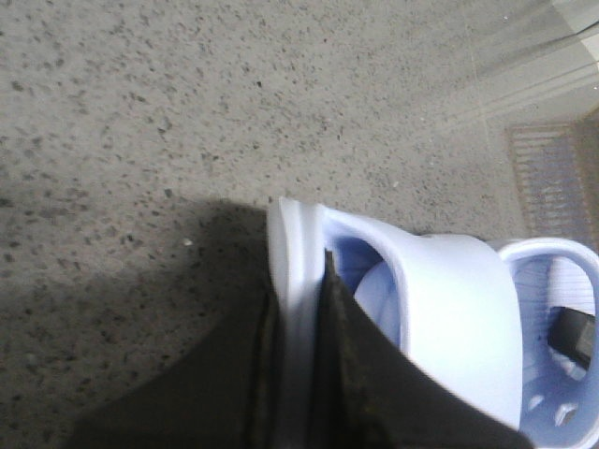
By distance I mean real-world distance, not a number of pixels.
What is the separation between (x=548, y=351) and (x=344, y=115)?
19.2cm

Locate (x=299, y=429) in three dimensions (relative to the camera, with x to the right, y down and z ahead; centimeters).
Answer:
(0.0, 5.5, 11.1)

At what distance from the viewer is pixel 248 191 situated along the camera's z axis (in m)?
0.186

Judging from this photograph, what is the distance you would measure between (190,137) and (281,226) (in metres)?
0.060

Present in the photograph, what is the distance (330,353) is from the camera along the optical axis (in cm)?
9.2

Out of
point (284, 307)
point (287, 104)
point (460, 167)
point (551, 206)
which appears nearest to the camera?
point (284, 307)

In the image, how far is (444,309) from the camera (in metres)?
0.164

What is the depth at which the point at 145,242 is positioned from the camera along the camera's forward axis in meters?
0.150

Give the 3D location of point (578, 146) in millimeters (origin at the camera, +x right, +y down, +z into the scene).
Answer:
(396, -82, 658)

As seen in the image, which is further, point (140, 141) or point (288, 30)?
point (288, 30)

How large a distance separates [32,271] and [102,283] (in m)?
0.019

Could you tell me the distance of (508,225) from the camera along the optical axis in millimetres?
385

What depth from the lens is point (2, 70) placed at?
0.429ft

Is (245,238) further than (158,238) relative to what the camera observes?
Yes

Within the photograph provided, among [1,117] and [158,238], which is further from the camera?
[158,238]

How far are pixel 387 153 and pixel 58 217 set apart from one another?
187 mm

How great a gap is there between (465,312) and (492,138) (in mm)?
280

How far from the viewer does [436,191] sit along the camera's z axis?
307mm

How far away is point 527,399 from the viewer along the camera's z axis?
265 mm

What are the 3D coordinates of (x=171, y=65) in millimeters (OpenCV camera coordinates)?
(-49, -52, 174)

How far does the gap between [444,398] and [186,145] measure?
5.11 inches

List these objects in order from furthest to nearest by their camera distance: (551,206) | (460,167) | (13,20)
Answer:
(551,206)
(460,167)
(13,20)

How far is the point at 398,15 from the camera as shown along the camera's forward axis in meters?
0.327
